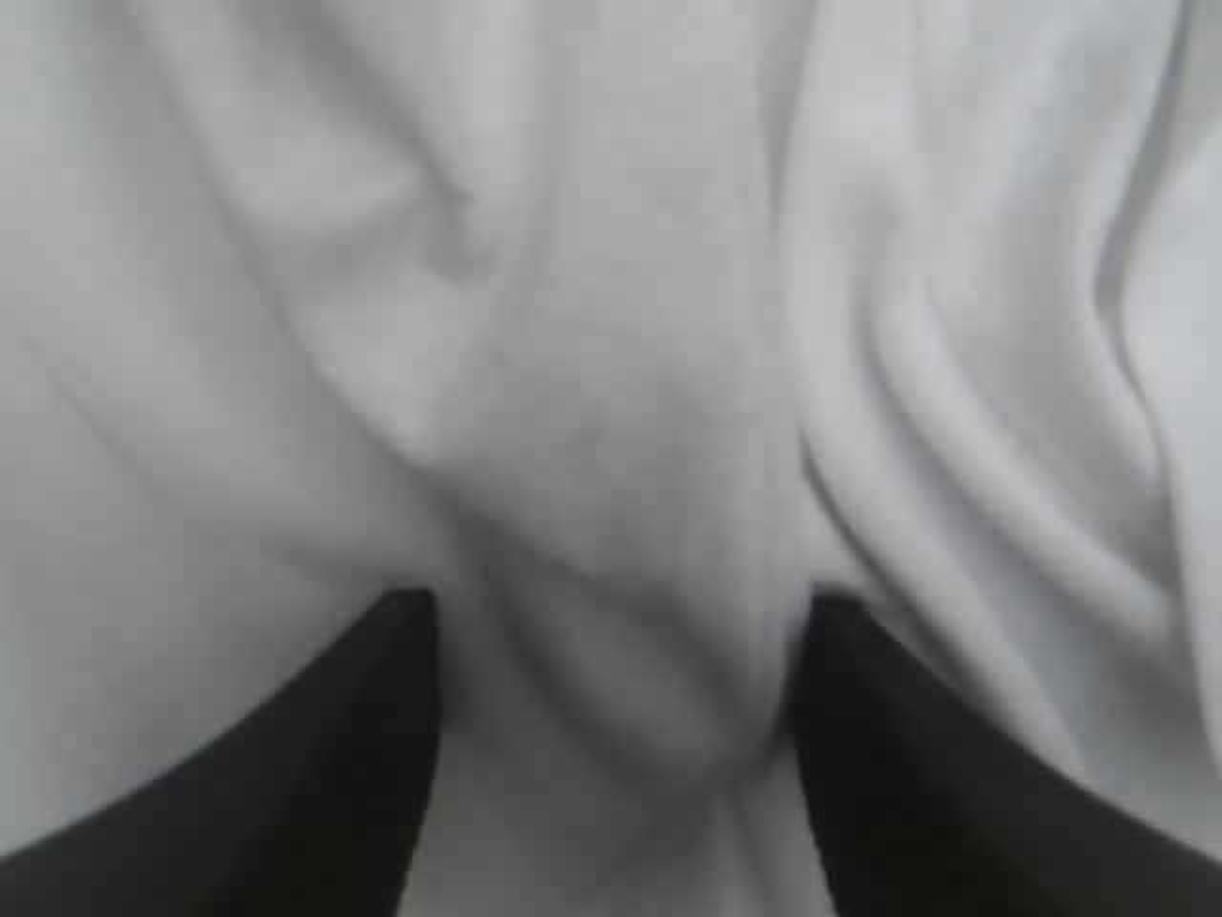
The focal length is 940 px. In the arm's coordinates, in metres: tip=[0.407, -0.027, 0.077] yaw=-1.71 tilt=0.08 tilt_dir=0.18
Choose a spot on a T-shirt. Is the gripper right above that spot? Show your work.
T-shirt: at (575, 287)
Going straight down, the gripper lands at: (618, 662)
Error right in the image ≈ -0.007 m
Error up in the image ≈ 0.050 m
Image right, in the arm's axes = (cos(yaw), sin(yaw)) = (cos(-1.71), sin(-1.71)) = (-0.139, -0.990)
Image up, in the arm's axes = (-sin(yaw), cos(yaw)) = (0.990, -0.139)
Move = error right × image right + error up × image up = -0.007 × (-0.139, -0.990) + 0.050 × (0.990, -0.139) = (0.050, 0.000) m
Target = tip + move = (0.407, -0.027) + (0.050, 0.000) = (0.457, -0.027) m
Length of the move = √(0.050² + 0.000²) = 0.050 m
Lined up (within 0.02 m)? 0.050 ≥ 0.02, so no
